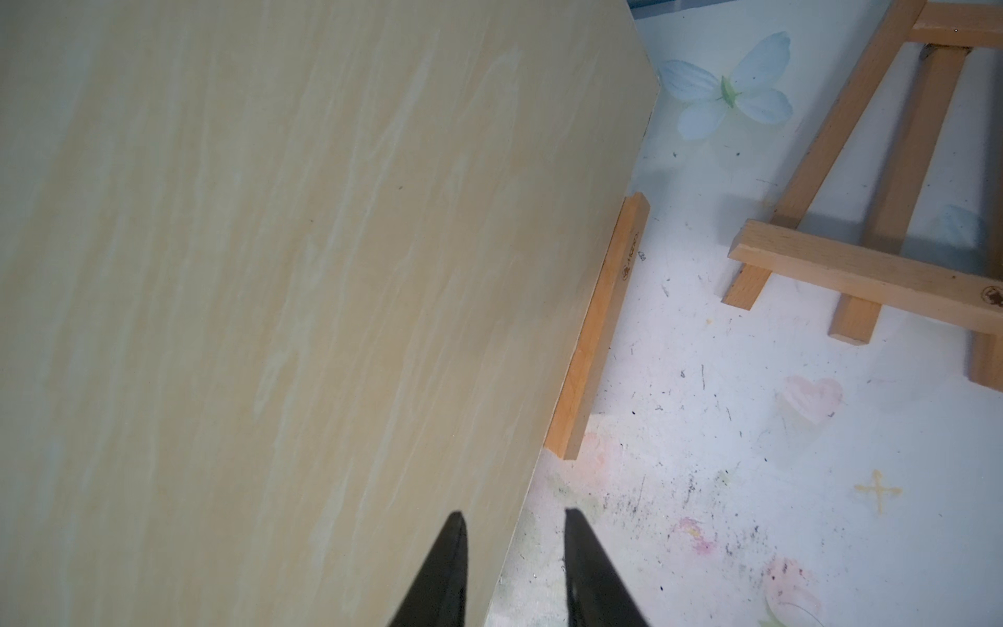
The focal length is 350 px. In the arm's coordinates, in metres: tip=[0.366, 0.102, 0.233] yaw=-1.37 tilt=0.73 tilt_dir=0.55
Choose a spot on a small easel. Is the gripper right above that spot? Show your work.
Small easel: at (875, 277)
Where the gripper would land: (578, 452)
Offset right in the image ≈ 0.195 m
Offset up in the image ≈ 0.108 m
Image right, in the arm's axes = (cos(yaw), sin(yaw)) = (cos(-1.37), sin(-1.37)) = (0.199, -0.980)
Image up, in the arm's axes = (-sin(yaw), cos(yaw)) = (0.980, 0.199)
Move = offset right * image right + offset up * image up = 0.195 * (0.199, -0.980) + 0.108 * (0.980, 0.199) = (0.145, -0.170) m
New position = tip + move = (0.366, 0.102) + (0.145, -0.170) = (0.511, -0.068) m
Distance to move = sqrt(0.145^2 + (-0.170)^2) = 0.223 m
Lined up (within 0.02 m)? 0.223 >= 0.02, so no
